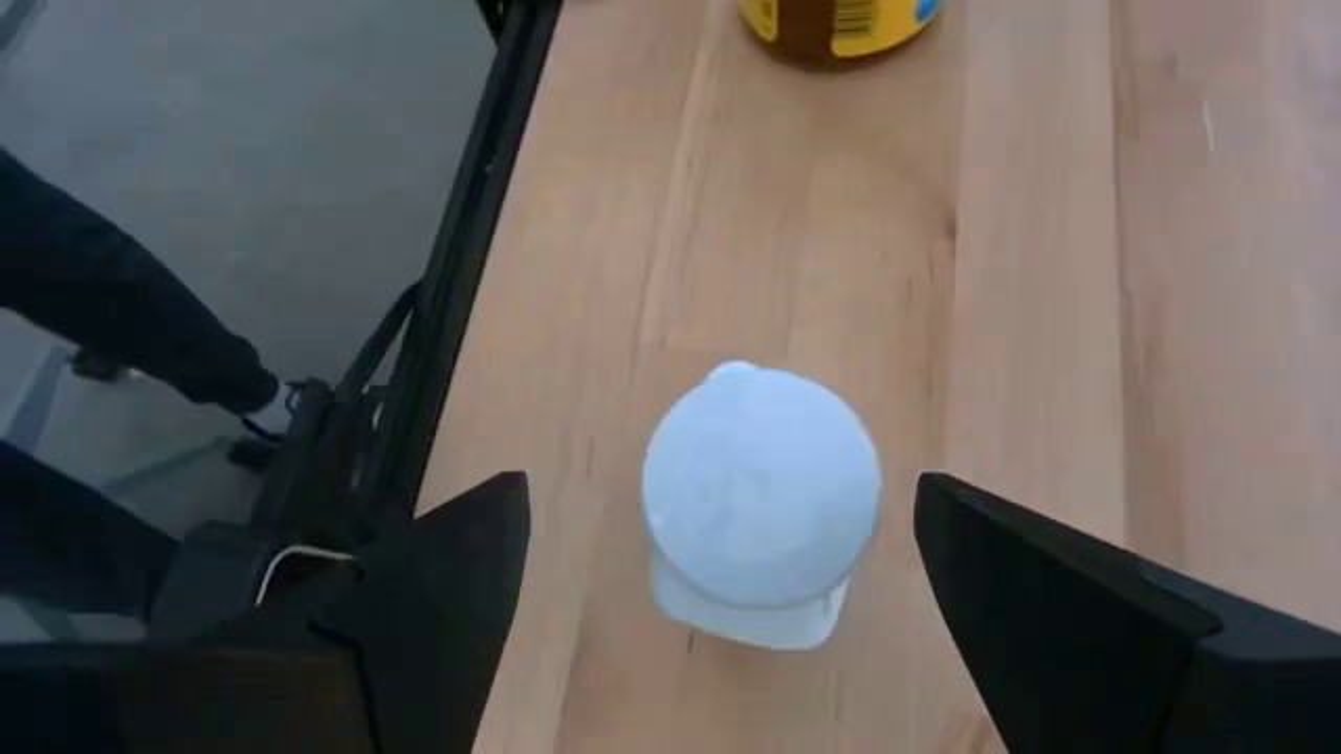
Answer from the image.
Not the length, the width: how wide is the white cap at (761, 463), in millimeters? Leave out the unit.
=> 39
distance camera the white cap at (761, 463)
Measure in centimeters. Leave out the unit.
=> 11.1
